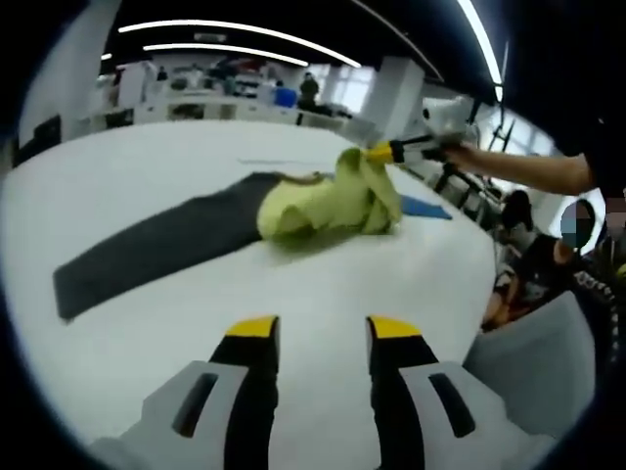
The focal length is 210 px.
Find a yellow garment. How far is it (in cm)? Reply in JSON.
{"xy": [359, 201], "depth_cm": 33.8}
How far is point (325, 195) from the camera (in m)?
0.29
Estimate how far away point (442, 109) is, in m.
0.24
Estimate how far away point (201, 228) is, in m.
0.25
